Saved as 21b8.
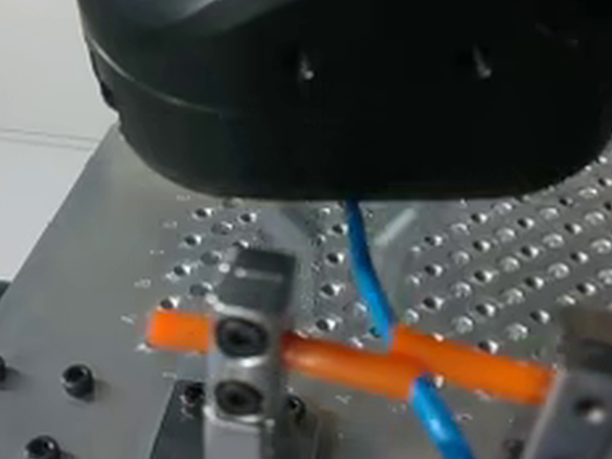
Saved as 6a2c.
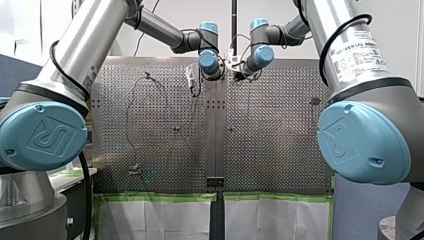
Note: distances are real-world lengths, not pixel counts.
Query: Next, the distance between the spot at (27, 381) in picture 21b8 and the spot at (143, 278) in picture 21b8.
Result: roughly 6.4 cm
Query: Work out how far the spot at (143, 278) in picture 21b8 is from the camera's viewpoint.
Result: roughly 31.4 cm
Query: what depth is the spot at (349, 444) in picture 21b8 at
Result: roughly 25.8 cm
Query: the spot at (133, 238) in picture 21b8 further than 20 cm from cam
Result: yes
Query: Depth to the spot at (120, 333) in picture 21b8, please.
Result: roughly 28.9 cm
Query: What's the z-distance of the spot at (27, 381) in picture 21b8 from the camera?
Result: roughly 26.8 cm
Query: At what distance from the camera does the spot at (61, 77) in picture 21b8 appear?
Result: roughly 150.5 cm
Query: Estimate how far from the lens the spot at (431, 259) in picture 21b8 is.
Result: roughly 33.6 cm
